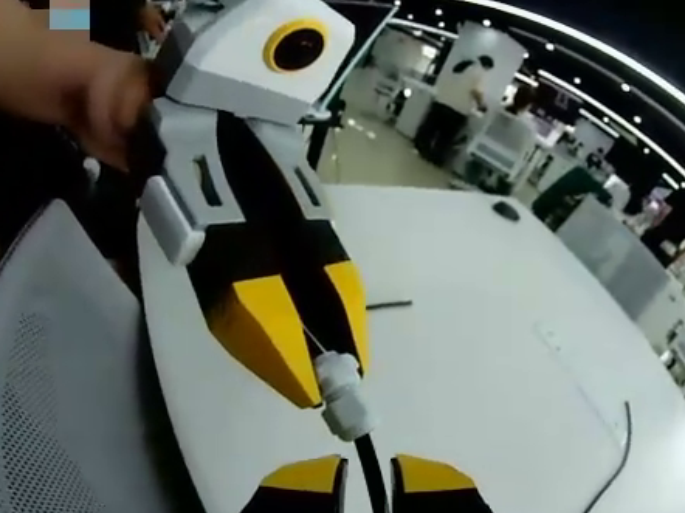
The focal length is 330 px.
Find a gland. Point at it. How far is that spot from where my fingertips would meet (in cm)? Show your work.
Where the fingertips would meet: pixel (366, 448), depth ≈ 12.5 cm
Gland: pixel (346, 397), depth ≈ 11.0 cm
Forward = object depth - fingertip depth = 11.0 - 12.5 = -1.5 cm
Right of the fingertips ≈ -0.8 cm
Down from the fingertips ≈ -2.8 cm
Distance = √(forward² + right² + down²) = √((-1.5)² + (-0.8)² + (-2.8)²) = 3.3 cm
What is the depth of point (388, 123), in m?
3.969
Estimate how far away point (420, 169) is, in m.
3.131
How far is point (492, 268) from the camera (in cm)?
64.0
